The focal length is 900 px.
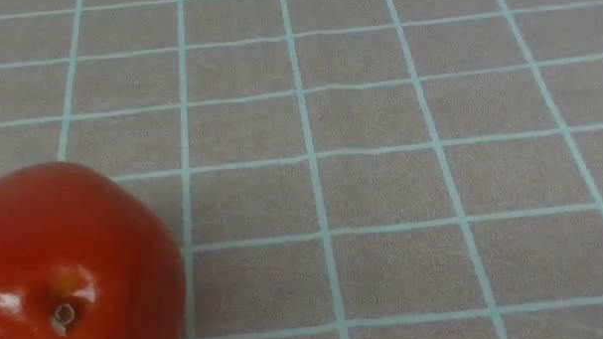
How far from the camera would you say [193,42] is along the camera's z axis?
1.295 feet

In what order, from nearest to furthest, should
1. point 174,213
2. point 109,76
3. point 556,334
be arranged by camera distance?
point 556,334 < point 174,213 < point 109,76

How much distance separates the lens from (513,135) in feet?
1.12

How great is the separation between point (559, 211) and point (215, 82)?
0.15 metres

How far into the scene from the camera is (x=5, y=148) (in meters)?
0.35

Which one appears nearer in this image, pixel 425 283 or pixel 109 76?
pixel 425 283

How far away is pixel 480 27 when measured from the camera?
39.3cm

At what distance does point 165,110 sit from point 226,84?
28 millimetres

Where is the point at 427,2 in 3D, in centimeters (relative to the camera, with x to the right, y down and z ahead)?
(5.6, -7.4, 40.7)

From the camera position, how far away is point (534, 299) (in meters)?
0.29

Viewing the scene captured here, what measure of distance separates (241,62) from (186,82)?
2.6cm

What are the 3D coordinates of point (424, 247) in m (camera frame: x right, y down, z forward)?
(0.041, 0.026, 0.304)

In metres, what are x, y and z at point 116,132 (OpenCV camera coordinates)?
(-0.073, -0.015, 0.354)

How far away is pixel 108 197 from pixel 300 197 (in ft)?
0.34

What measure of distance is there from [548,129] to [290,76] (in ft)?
0.34

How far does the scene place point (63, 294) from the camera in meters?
0.21

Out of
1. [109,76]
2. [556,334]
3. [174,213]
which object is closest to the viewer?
[556,334]

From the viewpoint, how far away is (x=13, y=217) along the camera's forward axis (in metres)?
0.22

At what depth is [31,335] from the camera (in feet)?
0.68

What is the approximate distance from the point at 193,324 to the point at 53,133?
0.375 feet

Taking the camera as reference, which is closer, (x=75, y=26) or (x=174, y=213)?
(x=174, y=213)

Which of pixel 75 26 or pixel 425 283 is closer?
pixel 425 283

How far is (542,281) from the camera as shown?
0.29 m
